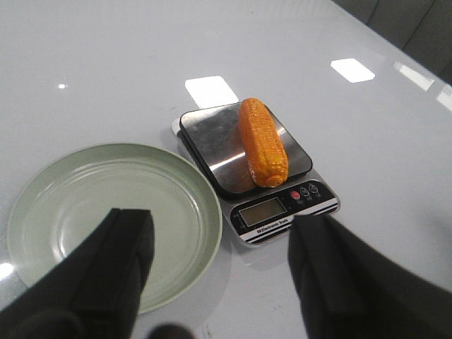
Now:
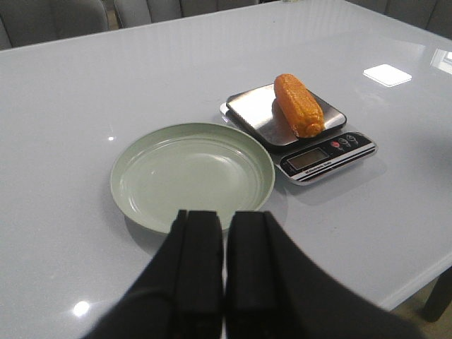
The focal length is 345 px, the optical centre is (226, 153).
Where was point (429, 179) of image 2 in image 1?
[386, 248]
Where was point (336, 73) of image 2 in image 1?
[309, 94]
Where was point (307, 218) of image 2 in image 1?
[250, 288]
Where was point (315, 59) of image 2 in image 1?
[289, 72]
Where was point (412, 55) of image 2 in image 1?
[389, 84]
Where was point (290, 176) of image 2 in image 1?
[239, 235]
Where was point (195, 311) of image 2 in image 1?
on the gripper
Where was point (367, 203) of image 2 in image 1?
hidden
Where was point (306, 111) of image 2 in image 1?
[269, 160]
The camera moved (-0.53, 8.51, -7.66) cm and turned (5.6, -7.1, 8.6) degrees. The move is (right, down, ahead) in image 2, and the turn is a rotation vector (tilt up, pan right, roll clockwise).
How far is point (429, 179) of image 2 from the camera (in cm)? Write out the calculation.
Same point in image 1: (386, 248)
Lens distortion: small
Corrected for the turn = (386, 248) rotated by (-5.6, 7.1, -8.6) degrees = (464, 262)
Parallax in y = 262 − 179 = 83 px
Pixels from centre = 262 − 153 = 109 px
Depth = (focal length × move down − pixels from centre × move ahead) / parallax = (345 × 8.51 − 109 × (-7.66)) / 83 = (2935.95 − (-834.94)) / 83 = 3770.89 / 83 = 45.4 cm
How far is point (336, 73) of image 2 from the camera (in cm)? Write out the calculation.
Same point in image 1: (309, 94)
Lens distortion: small
Corrected for the turn = (309, 94) rotated by (-5.6, 7.1, -8.6) degrees = (347, 111)
Parallax in y = 111 − 73 = 38 px
Pixels from centre = 111 − 153 = -42 px
Depth = (focal length × move down − pixels from centre × move ahead) / parallax = (345 × 8.51 − (-42) × (-7.66)) / 38 = (2935.95 − 321.72) / 38 = 2614.23 / 38 = 68.8 cm
